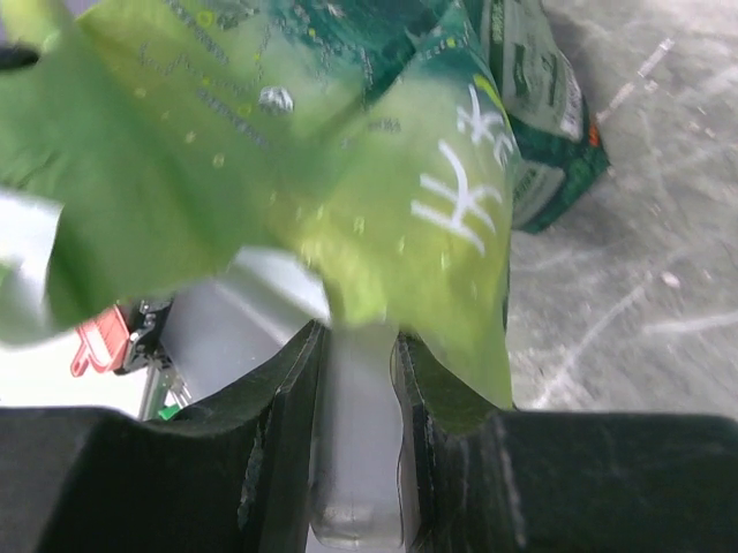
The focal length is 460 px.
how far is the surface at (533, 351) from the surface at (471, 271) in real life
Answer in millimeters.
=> Around 188 mm
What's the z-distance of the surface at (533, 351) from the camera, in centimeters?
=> Around 29.8 cm
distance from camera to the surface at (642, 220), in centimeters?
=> Around 23.6 cm
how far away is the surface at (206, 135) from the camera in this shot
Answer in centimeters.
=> Around 15.1 cm
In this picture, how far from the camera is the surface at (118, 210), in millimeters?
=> Around 112 mm
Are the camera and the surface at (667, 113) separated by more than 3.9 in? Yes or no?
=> Yes
